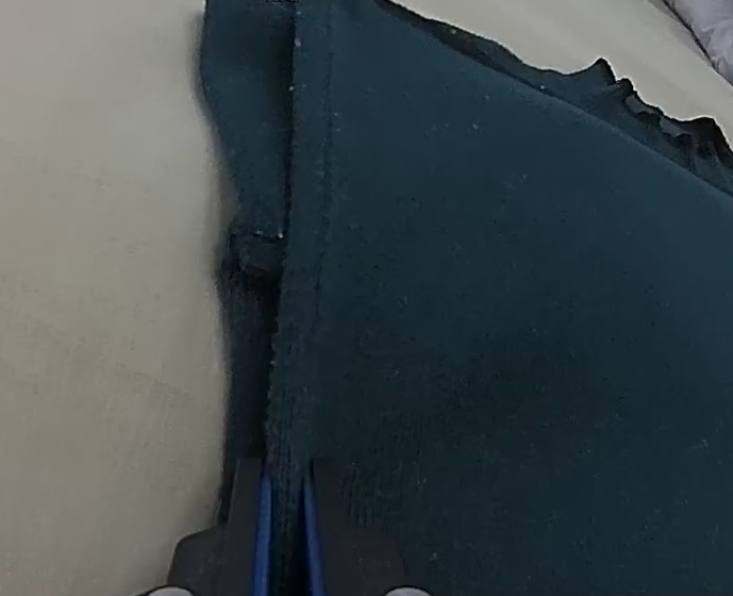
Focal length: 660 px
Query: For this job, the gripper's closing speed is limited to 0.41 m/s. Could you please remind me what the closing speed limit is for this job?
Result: 0.41 m/s
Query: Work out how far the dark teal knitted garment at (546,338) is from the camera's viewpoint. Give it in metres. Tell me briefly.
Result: About 0.180 meters from the camera.
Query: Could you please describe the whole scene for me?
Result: A dark teal piece of fabric lies on a pale cream surface, with a straight seamed edge on one side and a ruffled edge toward the upper right. A dark gripper with blue inner pads reaches in from the bottom. A bit of whitish material shows in the top right corner.
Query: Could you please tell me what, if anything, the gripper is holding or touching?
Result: The gripper's jaws are around the edge of the dark teal fabric.
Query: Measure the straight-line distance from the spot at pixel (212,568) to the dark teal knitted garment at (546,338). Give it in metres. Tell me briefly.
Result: About 0.123 meters, straight-line.
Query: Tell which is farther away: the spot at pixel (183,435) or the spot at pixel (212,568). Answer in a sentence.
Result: I think the spot at pixel (183,435).
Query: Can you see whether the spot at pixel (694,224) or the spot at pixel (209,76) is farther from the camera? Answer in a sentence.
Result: The spot at pixel (694,224), it's more distant.
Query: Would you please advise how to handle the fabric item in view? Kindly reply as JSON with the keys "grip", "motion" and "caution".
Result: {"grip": "gentle pinch on a seam or edge", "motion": "slow and smooth", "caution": "avoid pulling hard or snagging the cloth"}
